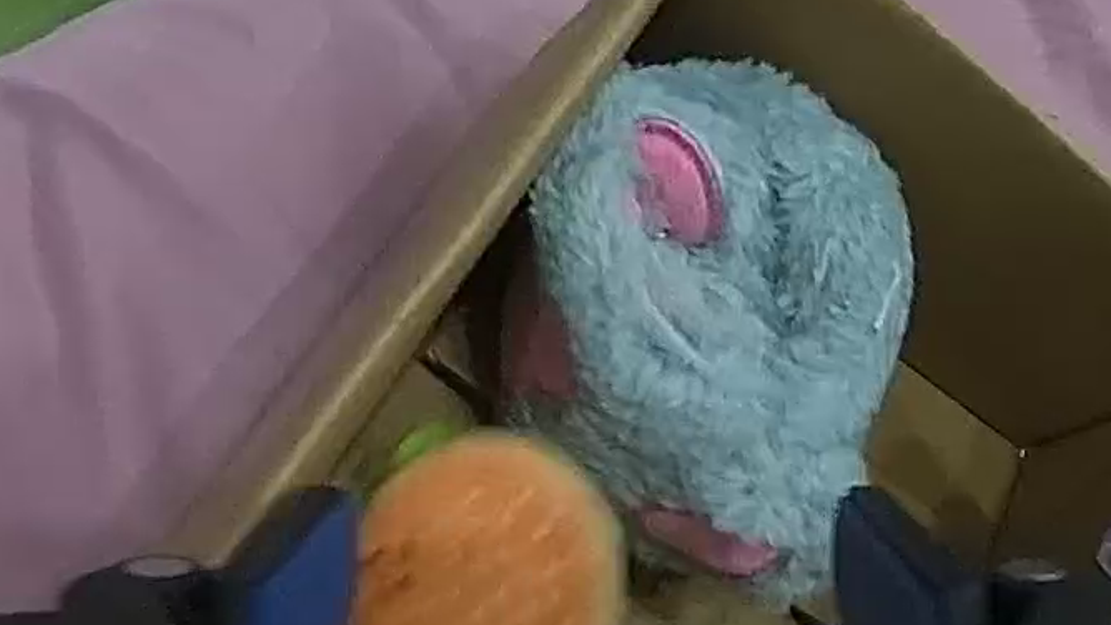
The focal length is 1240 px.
Ignore everything else; how wide is the blue plush toy?
Options: 126 millimeters | 241 millimeters | 66 millimeters | 35 millimeters
66 millimeters
How far apart, point to point, are the cardboard box seen at (963,90) and the blue plush toy seen at (730,273)?
Options: 191 millimeters | 102 millimeters | 29 millimeters | 55 millimeters
55 millimeters
